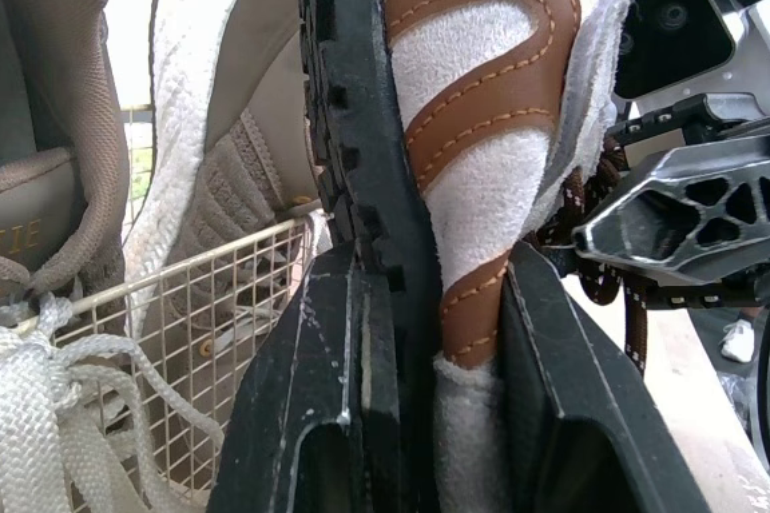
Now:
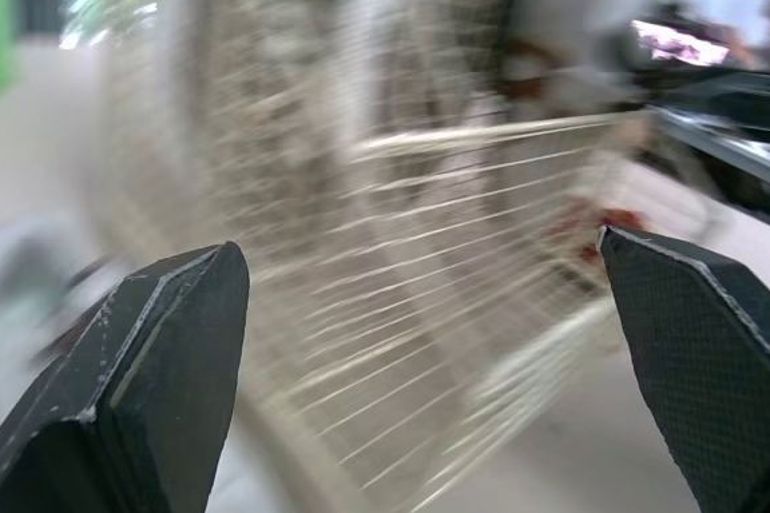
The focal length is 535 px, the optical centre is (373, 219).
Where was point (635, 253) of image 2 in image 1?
on the gripper
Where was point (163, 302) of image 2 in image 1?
on the gripper
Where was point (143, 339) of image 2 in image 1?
on the gripper
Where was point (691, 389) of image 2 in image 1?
on the gripper
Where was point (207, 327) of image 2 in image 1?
on the gripper
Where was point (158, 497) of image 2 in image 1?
on the gripper
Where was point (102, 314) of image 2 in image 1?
on the gripper
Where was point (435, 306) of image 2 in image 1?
out of view
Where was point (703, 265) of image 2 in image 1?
on the gripper
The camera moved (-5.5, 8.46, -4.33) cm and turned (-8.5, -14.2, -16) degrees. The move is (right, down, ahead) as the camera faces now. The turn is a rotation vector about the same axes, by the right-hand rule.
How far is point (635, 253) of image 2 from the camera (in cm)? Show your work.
Match in image 1: it moves with the camera, so can't triangulate
Depth ≈ 8.9 cm
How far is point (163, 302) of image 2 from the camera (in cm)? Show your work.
Match in image 1: it moves with the camera, so can't triangulate
Depth ≈ 6.8 cm
